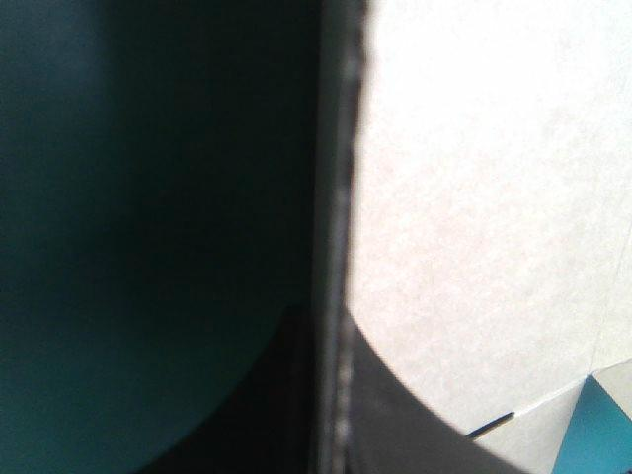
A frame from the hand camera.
Question: In this picture, how far from the camera is the point at (325,357)?
1. 19.9 cm 2. 5.0 cm 3. 2.5 cm 4. 10.0 cm
Answer: 4

Question: What depth would a depth sensor at the camera report for the point at (388,90)?
1. 7.7 cm 2. 4.0 cm 3. 29.2 cm 4. 15.0 cm
Answer: 4

Question: Tell me which of the point at (628,15) and the point at (39,90) sits nearer to the lens.
1. the point at (628,15) 2. the point at (39,90)
Answer: 2

Question: which of the point at (564,366) and the point at (379,44) does the camera see from farther away
1. the point at (379,44) 2. the point at (564,366)
Answer: 2

